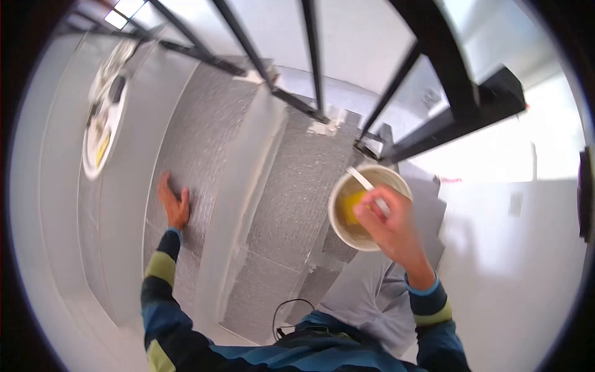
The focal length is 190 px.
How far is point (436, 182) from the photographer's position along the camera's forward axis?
1.713m

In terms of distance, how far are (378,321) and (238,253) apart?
55.4 centimetres

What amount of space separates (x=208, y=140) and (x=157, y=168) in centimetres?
21.9

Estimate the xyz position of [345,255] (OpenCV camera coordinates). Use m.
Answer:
(0.207, 0.282, 0.840)

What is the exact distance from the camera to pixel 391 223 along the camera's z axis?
0.724 feet

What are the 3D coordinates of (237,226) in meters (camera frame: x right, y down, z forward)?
(-0.233, 0.116, 0.665)

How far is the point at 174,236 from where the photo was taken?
0.408 metres

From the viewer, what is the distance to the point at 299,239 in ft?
2.121

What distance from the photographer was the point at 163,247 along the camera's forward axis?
397mm

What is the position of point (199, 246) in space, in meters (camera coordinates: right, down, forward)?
(-0.289, 0.145, 0.470)

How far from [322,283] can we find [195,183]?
0.723 metres

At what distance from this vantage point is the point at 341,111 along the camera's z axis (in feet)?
2.003

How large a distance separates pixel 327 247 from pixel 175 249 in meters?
0.630

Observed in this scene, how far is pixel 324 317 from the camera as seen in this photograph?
19.10 inches

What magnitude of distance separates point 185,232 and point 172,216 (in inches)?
2.51

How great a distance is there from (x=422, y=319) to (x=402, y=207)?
0.256 meters

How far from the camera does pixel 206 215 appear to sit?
0.462 m

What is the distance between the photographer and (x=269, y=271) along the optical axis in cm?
66.9
